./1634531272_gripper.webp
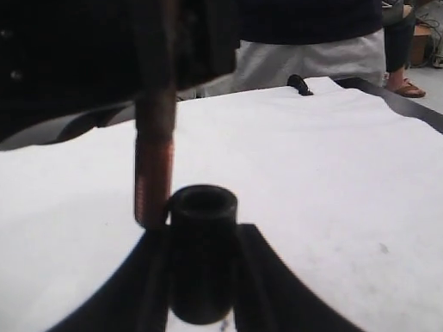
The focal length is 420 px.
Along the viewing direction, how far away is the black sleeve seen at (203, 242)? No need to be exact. Approx. 11cm.
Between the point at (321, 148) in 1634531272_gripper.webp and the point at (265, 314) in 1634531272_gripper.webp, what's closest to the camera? The point at (265, 314) in 1634531272_gripper.webp.
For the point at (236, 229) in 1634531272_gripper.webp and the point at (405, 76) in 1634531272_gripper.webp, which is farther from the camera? The point at (405, 76) in 1634531272_gripper.webp.
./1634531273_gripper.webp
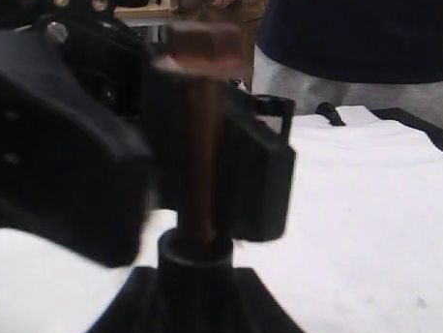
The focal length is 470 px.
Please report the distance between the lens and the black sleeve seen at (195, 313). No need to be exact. Approx. 11cm.
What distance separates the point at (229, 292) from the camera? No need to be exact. Approx. 11cm.
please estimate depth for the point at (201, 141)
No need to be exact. Approx. 10cm.
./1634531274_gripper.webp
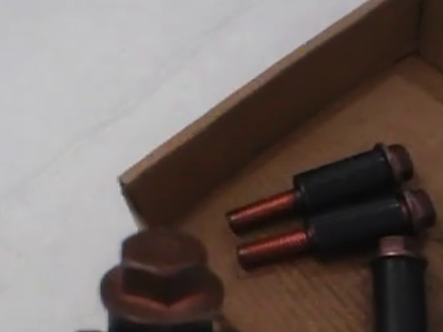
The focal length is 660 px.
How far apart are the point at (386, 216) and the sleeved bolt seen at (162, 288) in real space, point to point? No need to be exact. Approx. 16cm.
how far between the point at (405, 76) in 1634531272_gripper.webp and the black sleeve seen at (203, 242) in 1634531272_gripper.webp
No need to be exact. Approx. 335cm.
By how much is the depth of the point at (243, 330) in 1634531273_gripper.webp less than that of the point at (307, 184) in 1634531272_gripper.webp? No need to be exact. 41cm.
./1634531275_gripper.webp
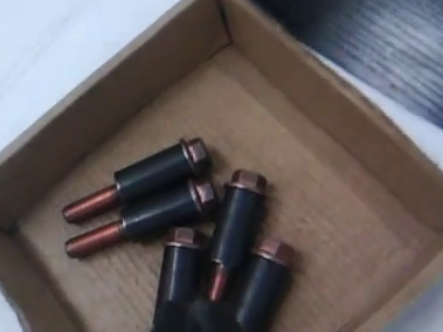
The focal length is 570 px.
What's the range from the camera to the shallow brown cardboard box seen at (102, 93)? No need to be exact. Approx. 26cm.
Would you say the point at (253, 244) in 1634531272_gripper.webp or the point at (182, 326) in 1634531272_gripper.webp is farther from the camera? The point at (182, 326) in 1634531272_gripper.webp.
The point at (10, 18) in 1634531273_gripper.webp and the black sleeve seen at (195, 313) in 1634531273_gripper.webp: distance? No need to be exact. Approx. 13cm.
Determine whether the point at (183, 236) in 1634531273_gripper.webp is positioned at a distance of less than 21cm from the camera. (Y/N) Y.
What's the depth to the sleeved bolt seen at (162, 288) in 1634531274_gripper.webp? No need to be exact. Approx. 11cm.
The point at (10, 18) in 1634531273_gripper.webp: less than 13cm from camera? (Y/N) N.
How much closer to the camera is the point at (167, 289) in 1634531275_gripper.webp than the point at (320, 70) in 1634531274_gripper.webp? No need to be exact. 4cm.
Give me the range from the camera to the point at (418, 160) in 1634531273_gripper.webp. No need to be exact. Approx. 65cm.
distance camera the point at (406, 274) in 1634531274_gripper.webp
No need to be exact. Approx. 24cm.
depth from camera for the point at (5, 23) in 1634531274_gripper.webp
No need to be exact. Approx. 36cm.
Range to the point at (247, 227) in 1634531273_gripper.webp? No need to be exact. Approx. 10cm.
